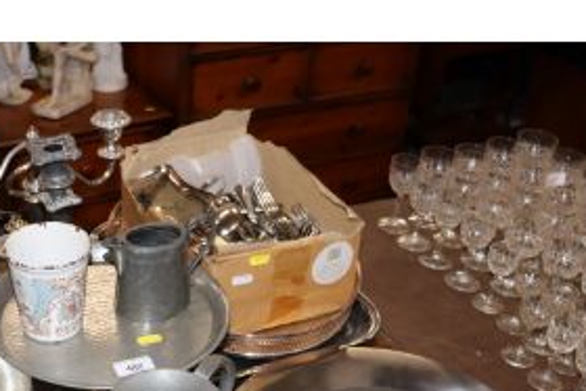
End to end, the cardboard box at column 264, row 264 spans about 30 cm.
